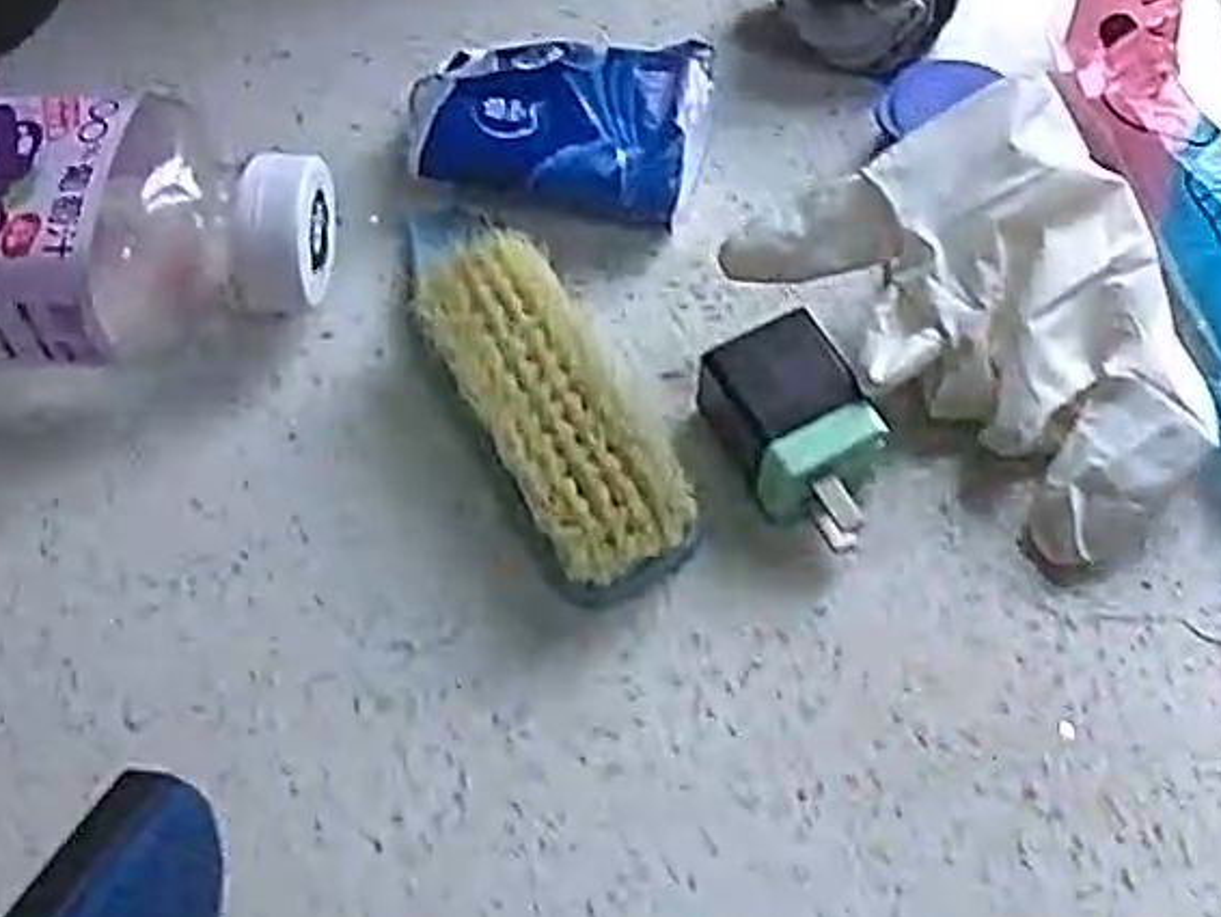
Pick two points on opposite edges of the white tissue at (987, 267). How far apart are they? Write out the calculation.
Real size ≈ 10.8 cm
Edge pixels: (871, 161), (1200, 463)
Size in the image = √((1200 − 871)² + (463 − 161)²) = 447 px
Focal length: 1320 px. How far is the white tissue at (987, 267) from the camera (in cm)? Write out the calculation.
Depth = focal length × real size ÷ size in the image = 1320 × 10.8 ÷ 447 = 31.9 cm
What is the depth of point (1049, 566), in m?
0.312
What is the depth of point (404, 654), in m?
0.293
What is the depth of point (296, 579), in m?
0.301
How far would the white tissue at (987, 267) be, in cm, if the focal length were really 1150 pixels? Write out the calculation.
Depth = focal length × real size ÷ size in the image = 1150 × 10.8 ÷ 447 = 27.8 cm
